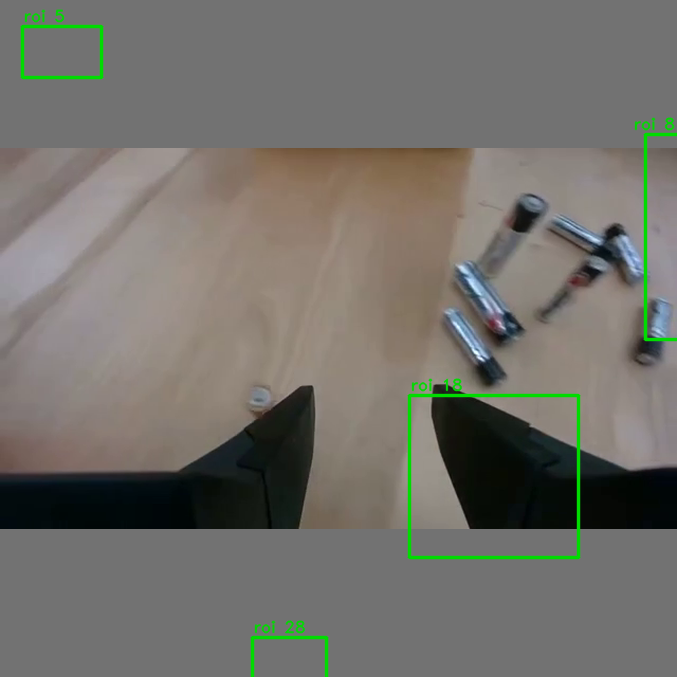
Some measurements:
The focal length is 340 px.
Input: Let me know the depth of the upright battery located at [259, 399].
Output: About 15.6 cm.
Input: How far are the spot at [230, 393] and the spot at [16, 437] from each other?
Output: About 8.6 cm.
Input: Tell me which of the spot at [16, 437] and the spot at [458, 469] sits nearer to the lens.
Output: The spot at [458, 469].
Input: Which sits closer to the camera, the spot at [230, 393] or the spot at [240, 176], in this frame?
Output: The spot at [230, 393].
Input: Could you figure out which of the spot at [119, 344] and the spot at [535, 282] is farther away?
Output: The spot at [535, 282].
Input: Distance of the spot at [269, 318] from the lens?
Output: About 17.8 cm.
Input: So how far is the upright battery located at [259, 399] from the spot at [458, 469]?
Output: About 9.5 cm.
